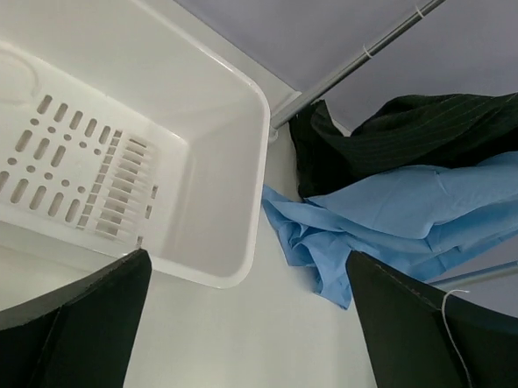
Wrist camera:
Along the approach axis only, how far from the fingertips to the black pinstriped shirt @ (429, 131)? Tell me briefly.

Approx. 10.1 inches.

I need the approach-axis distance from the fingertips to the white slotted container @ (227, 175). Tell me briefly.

About 9.2 inches, forward only.

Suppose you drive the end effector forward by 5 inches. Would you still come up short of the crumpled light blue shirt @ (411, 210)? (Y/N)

Y

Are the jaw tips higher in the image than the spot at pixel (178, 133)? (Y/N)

N.

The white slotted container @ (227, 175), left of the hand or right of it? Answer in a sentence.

That's left.

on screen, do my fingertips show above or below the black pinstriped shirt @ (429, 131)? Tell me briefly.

The fingertips appear below the black pinstriped shirt @ (429, 131) in the camera image.

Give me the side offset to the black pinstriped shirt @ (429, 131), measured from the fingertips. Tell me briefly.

8.2 inches right, more or less.

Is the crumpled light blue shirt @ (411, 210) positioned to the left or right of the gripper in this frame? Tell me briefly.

Right, no doubt.

